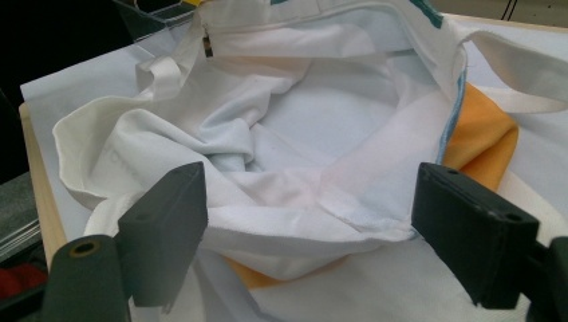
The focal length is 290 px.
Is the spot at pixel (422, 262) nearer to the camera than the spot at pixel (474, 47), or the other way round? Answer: The spot at pixel (422, 262).
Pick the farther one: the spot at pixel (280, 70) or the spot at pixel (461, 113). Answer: The spot at pixel (280, 70).
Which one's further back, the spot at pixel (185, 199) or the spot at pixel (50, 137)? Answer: The spot at pixel (50, 137).
